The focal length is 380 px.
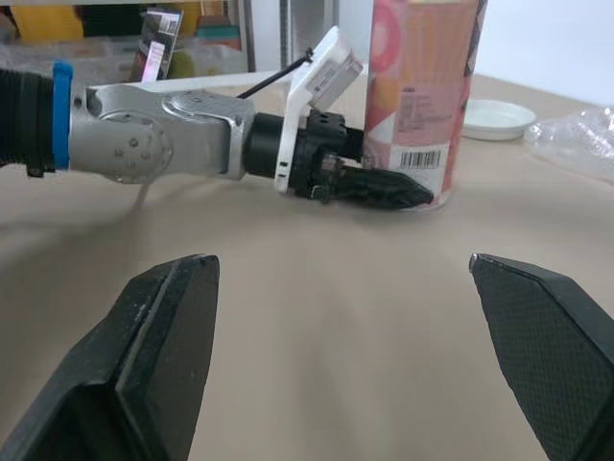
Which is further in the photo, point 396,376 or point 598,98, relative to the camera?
point 598,98

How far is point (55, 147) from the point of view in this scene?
23.3cm

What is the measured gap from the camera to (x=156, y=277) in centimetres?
7.4

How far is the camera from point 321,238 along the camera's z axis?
0.797ft

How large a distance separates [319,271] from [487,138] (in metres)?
0.287

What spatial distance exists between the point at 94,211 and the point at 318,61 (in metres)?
0.191

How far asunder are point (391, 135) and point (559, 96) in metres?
0.473

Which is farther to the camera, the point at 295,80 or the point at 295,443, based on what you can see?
the point at 295,80

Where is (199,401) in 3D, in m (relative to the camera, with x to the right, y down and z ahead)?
(-0.022, 0.035, 0.076)

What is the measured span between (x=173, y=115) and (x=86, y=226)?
0.097 metres

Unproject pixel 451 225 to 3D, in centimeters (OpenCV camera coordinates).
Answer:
(9.8, -0.4, 25.5)

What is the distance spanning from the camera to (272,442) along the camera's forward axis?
0.134m

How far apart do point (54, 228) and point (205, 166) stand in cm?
11.1

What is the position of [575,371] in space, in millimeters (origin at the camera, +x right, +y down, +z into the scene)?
(46, 24, 64)

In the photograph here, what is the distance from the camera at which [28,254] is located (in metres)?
0.230

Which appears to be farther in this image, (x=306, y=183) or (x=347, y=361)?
(x=306, y=183)

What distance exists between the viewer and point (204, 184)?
0.309m

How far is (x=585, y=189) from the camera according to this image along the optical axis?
30.4 cm

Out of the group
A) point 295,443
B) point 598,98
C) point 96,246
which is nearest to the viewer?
point 295,443

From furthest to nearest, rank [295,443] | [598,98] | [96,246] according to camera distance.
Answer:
[598,98], [96,246], [295,443]

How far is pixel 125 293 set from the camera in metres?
0.069

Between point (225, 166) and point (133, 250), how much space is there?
3.44 inches

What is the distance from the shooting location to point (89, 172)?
25.2 centimetres
